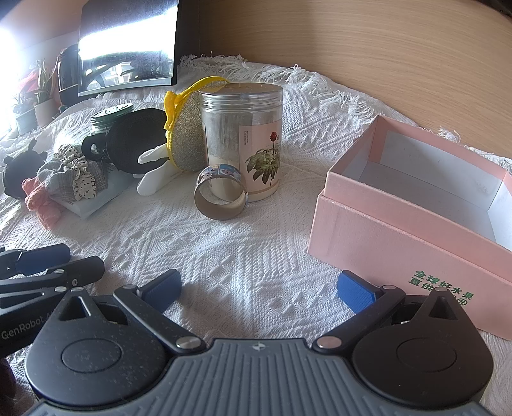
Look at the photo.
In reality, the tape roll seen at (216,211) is four centimetres wide.
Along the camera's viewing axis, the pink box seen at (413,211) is eleven centimetres out.
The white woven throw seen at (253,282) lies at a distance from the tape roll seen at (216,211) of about seven centimetres.
